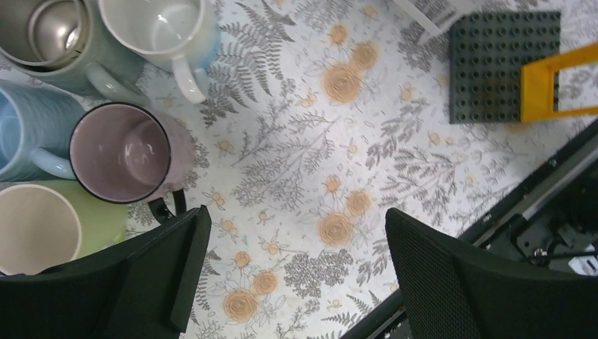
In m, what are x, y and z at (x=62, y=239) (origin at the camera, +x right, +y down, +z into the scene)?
(-0.219, 0.061, 0.275)

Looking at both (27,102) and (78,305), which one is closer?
(78,305)

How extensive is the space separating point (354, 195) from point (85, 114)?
28.1 cm

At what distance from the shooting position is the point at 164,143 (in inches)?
13.66

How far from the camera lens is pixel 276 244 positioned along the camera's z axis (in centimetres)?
36.2

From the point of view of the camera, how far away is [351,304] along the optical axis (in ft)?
1.219

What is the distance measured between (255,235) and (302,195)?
7.4 cm

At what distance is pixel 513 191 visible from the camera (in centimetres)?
38.3

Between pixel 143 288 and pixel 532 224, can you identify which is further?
pixel 532 224

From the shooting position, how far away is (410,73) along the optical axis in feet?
1.167

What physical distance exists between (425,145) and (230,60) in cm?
24.9

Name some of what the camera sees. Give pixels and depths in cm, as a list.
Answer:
- white-and-blue cup (159, 29): 33.9 cm
- pink cup (127, 152): 34.5 cm
- green cup (42, 226): 27.0 cm
- metallic grey cup (50, 32): 28.8 cm

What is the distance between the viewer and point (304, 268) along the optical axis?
366mm

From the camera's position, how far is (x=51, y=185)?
0.256 metres

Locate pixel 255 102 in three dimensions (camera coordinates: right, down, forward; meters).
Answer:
(-0.052, -0.081, 0.350)

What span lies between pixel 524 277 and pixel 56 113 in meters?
0.377

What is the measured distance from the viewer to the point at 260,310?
367 millimetres

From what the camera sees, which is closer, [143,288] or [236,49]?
[143,288]
